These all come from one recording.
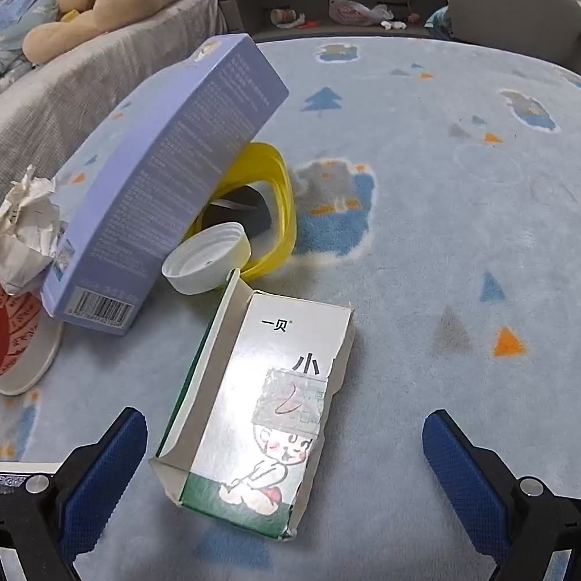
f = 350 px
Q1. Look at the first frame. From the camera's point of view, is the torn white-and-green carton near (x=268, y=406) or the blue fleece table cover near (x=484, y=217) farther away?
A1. The blue fleece table cover.

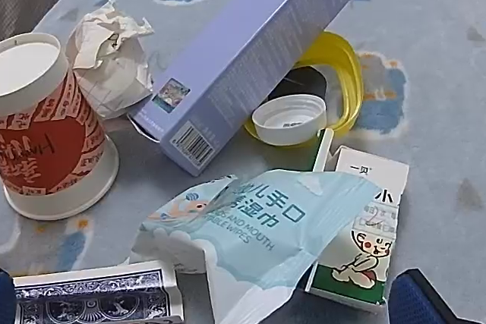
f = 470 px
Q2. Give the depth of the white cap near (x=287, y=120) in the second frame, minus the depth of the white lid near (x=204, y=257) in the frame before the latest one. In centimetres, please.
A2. 9.9 centimetres.

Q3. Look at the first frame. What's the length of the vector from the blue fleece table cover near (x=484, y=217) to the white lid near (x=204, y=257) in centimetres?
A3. 14.8 centimetres.

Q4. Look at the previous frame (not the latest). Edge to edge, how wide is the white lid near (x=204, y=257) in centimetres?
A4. 3.8 centimetres.

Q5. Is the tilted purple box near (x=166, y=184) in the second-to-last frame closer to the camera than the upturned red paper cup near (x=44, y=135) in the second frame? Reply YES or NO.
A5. YES.

